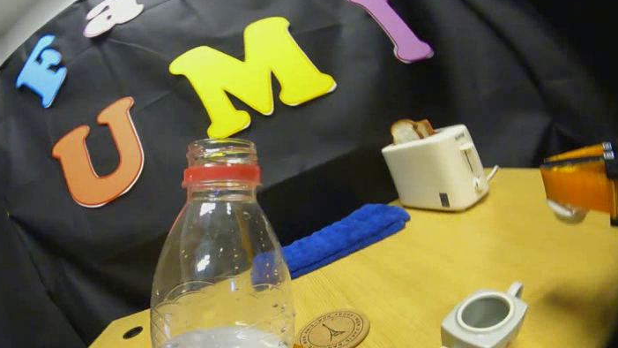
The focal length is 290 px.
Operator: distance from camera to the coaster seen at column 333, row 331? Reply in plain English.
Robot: The camera is 26.9 centimetres from the coaster seen at column 333, row 331.
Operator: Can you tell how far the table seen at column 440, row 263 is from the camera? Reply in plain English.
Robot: It's roughly 33.8 centimetres from the lens.
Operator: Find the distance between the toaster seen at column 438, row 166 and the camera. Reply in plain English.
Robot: 46.3 centimetres from the camera.
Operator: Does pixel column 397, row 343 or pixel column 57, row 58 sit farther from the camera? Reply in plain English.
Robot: Pixel column 57, row 58 is further.
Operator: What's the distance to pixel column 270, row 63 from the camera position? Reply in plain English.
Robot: Roughly 65.2 centimetres.
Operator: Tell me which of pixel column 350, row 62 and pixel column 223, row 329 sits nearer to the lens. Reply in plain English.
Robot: Pixel column 223, row 329, I think.
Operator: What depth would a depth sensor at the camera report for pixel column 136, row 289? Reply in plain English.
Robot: About 56.2 centimetres.
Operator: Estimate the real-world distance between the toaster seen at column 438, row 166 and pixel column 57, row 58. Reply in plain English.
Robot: I'd say 112.4 centimetres.
